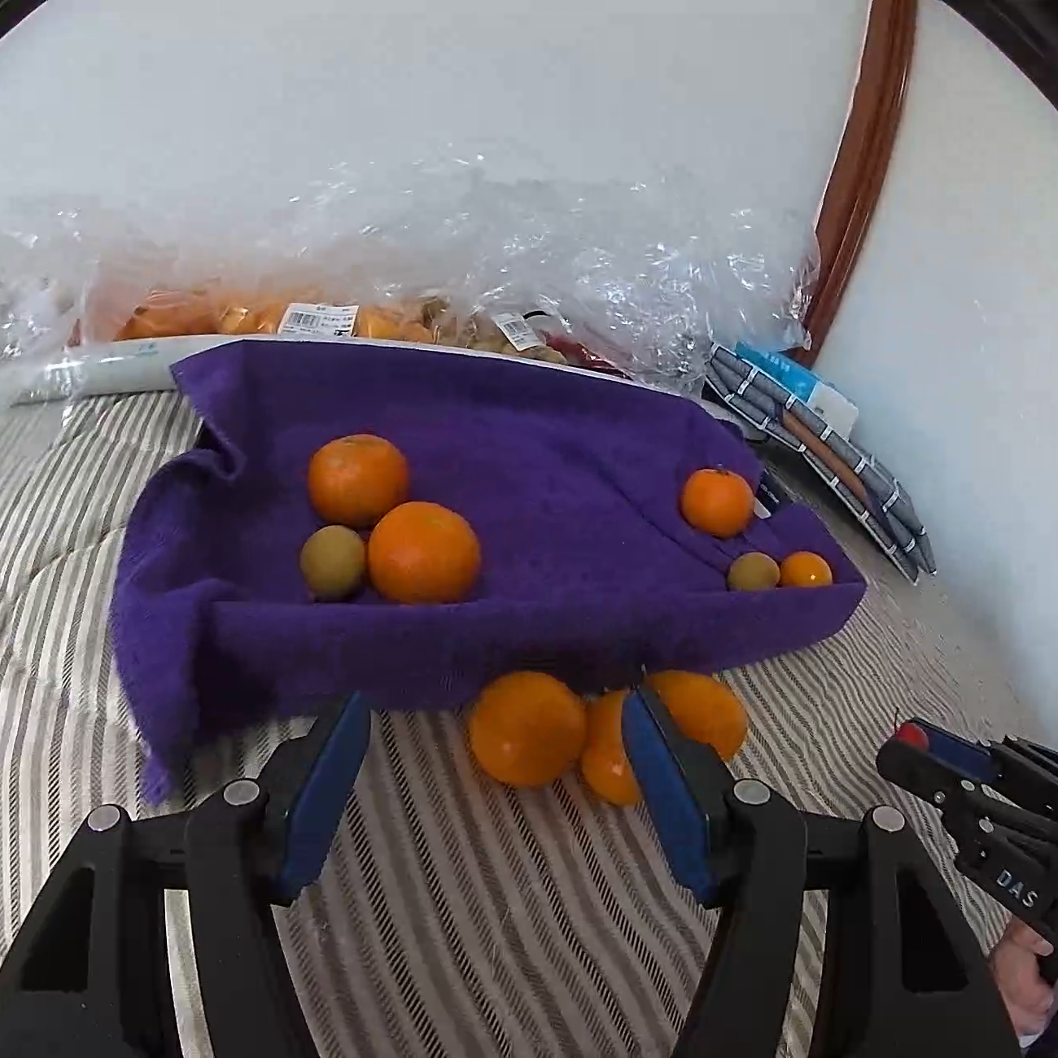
Which way, closer to the camera or farther from it, must the orange at pixel [524, 725] be carried to arrive at the purple towel at pixel [565, 468]? Answer: Farther.
The purple towel at pixel [565, 468] stays where it is. Does the orange at pixel [524, 725] need to move up or down in the image to get there? Answer: Up.
From this view, does the orange at pixel [524, 725] appear narrower than 5 cm? Return a boolean. Answer: True
